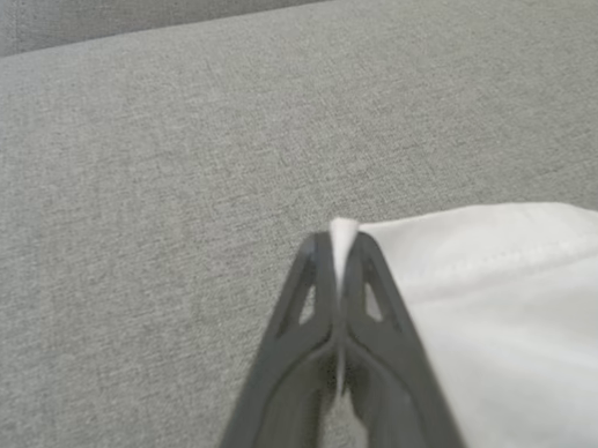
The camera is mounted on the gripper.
> Give the depth of the white sleeve at (x=578, y=338) relative to the camera. [inches] Number only.
5.6
> Would you say point (x=80, y=326) or point (x=404, y=172) is farther from the camera?
point (x=404, y=172)
> What depth would a depth sensor at the camera report for point (x=568, y=217) in inches? Number only.
6.4
> Depth check: which is nearer the camera, point (x=118, y=94) or point (x=36, y=426)?
point (x=36, y=426)
> Can you tell me which is farther away, point (x=167, y=112) or point (x=503, y=188)?
point (x=167, y=112)
